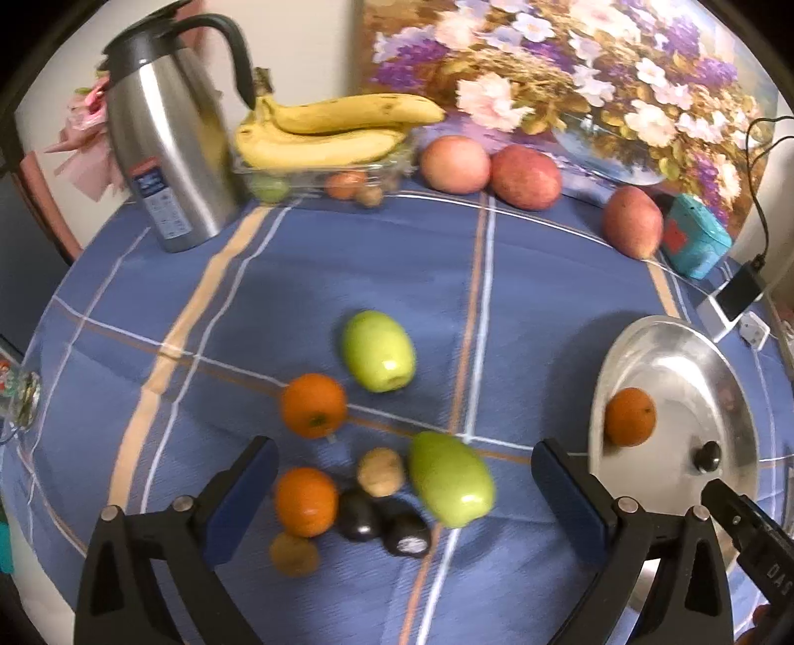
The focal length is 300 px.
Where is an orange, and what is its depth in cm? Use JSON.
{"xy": [312, 402], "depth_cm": 15.0}
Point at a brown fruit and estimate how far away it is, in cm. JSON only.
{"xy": [629, 417], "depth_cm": 14.6}
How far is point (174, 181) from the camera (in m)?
0.192
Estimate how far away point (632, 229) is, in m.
0.224
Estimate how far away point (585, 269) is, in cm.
23.7
